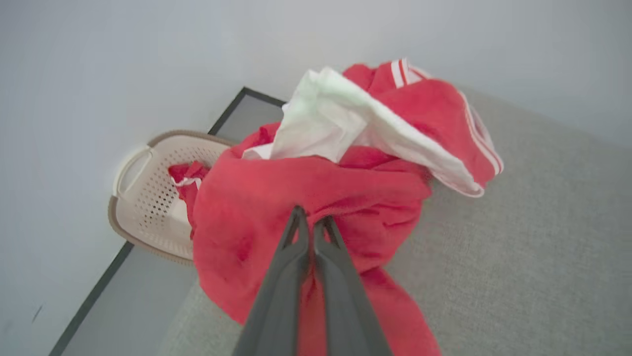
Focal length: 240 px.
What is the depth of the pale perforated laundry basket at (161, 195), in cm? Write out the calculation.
Real size ~ 25.4 cm
Edges: (144, 247), (184, 130)
Size in the image = sqrt((184 - 144)**2 + (247 - 130)**2) = 124 px
Distance from the camera = focal length * real size / size in the image = 240 * 25.4 / 124 = 49.2 cm
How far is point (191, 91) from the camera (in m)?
0.533
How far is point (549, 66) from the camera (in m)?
0.319
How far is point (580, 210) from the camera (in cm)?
21.0
